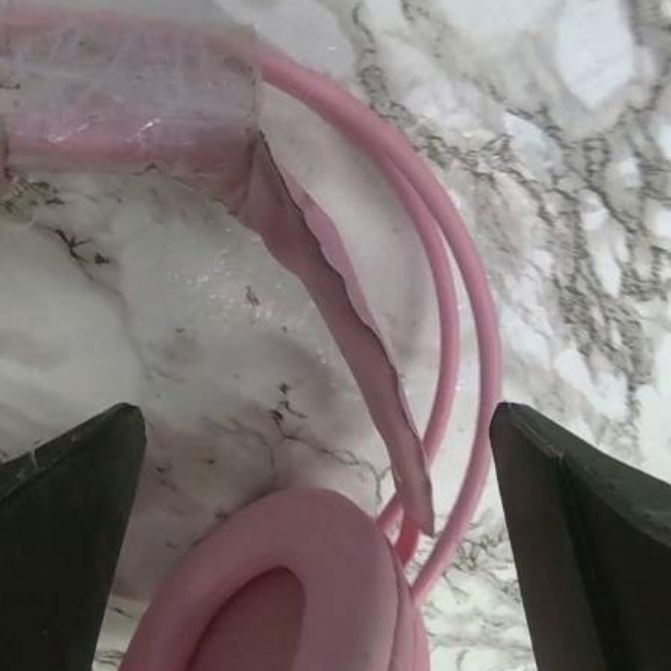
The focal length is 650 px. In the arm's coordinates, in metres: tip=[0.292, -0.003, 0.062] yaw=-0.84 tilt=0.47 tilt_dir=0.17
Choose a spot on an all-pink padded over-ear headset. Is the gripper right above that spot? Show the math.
All-pink padded over-ear headset: pixel (287, 605)
Going straight down, the gripper lands at: (282, 323)
Gap right in the image ≈ -0.009 m
Gap up in the image ≈ -0.071 m
Image right, in the arm's axes = (cos(yaw), sin(yaw)) = (cos(-0.84), sin(-0.84)) = (0.667, -0.745)
Image up, in the arm's axes = (-sin(yaw), cos(yaw)) = (0.745, 0.667)
Move = gap right * image right + gap up * image up = -0.009 * (0.667, -0.745) + (-0.071) * (0.745, 0.667) = (-0.059, -0.041) m
Goal = tip + move = (0.292, -0.003) + (-0.059, -0.041) = (0.233, -0.044) m
Distance to move = sqrt((-0.059)^2 + (-0.041)^2) = 0.072 m
Lined up (within 0.02 m)? 0.072 >= 0.02, so no
